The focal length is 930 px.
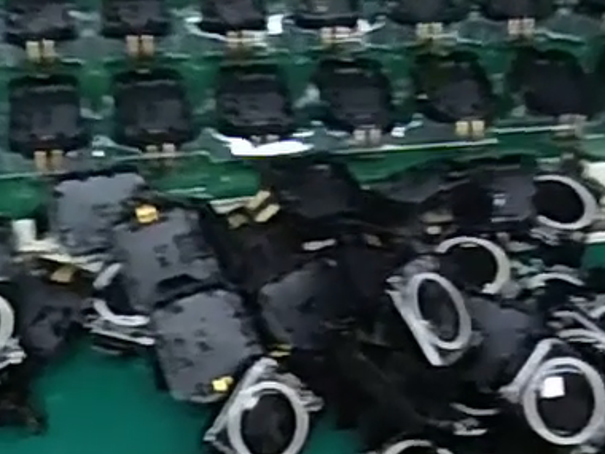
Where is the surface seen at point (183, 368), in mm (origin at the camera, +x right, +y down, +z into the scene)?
(-41, 49, 320)

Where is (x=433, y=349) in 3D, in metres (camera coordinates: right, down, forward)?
(0.044, 0.042, 0.322)

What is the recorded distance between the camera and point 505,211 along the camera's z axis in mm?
390

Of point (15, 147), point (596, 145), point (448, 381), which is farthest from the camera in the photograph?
point (596, 145)

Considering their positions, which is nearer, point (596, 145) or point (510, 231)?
point (510, 231)

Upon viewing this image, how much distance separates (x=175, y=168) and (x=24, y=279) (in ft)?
0.280

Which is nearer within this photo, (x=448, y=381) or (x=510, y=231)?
(x=448, y=381)

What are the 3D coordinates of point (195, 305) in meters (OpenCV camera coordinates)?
(-0.039, 0.028, 0.331)

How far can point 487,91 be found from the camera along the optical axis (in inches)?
17.26

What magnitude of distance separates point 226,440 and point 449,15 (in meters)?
0.261

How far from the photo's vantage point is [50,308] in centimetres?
33.6

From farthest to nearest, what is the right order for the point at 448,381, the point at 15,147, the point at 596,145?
1. the point at 596,145
2. the point at 15,147
3. the point at 448,381

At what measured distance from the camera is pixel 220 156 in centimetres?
39.6

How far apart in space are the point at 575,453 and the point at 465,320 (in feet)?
0.182

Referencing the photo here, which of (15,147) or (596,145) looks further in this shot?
(596,145)

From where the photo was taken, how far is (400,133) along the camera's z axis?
41.4 cm

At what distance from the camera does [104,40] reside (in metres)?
0.422

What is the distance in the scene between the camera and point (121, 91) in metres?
0.402

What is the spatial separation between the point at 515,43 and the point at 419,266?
17.2 centimetres

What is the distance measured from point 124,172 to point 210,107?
0.186 feet

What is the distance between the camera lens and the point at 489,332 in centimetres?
33.9

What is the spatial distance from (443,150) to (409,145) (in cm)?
1.4

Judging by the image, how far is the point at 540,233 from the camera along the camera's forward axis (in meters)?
0.392
